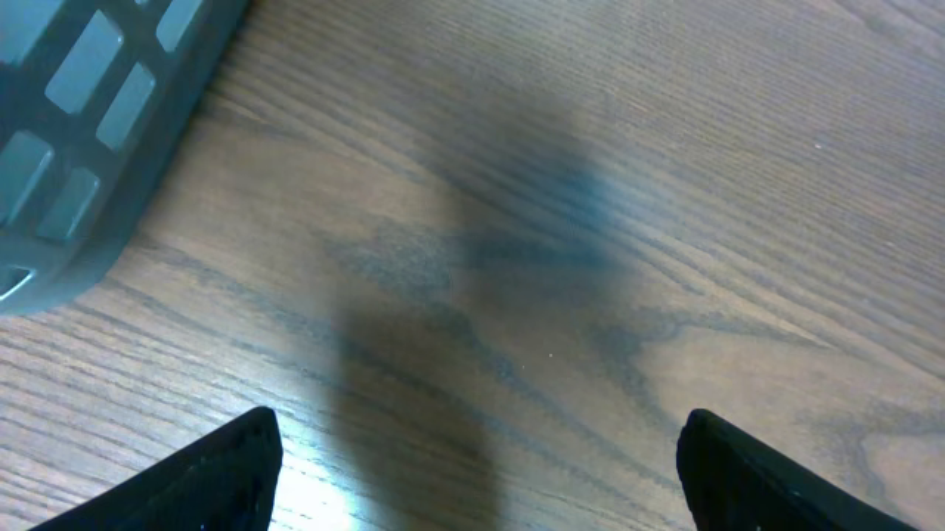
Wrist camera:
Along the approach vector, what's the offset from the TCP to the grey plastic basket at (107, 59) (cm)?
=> 7.2 cm
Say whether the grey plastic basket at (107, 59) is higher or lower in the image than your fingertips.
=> Higher
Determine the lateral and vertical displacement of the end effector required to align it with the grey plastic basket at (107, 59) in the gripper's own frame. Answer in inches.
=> Left by 4.0 in, up by 2.6 in
